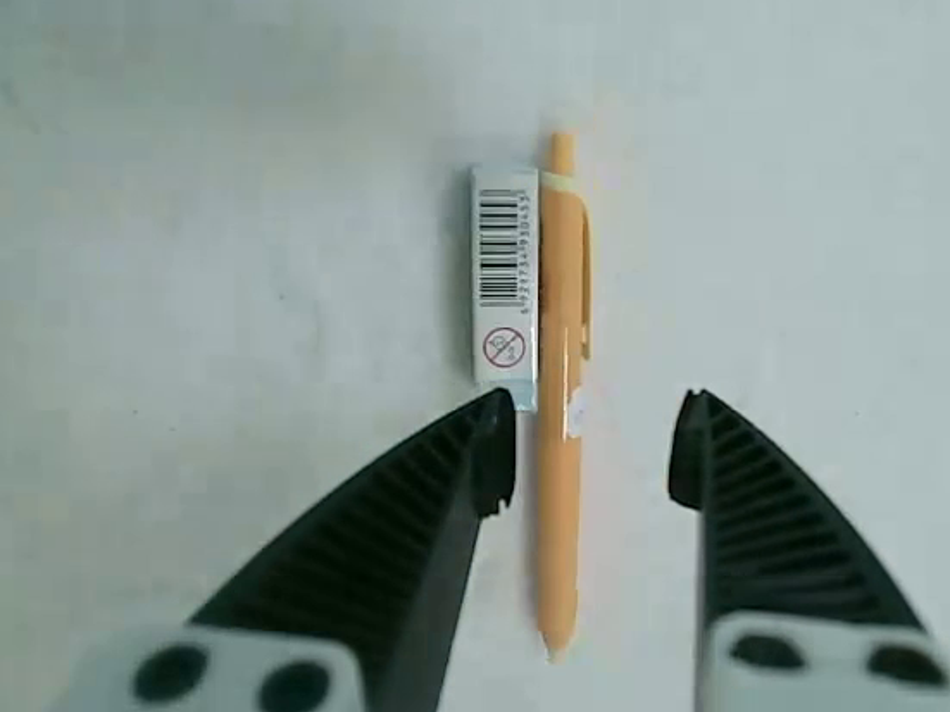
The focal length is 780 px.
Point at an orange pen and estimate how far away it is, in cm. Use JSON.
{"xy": [566, 257], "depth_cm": 19.5}
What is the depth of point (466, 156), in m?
0.193
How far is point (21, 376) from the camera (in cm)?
20.2
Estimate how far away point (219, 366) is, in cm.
20.3
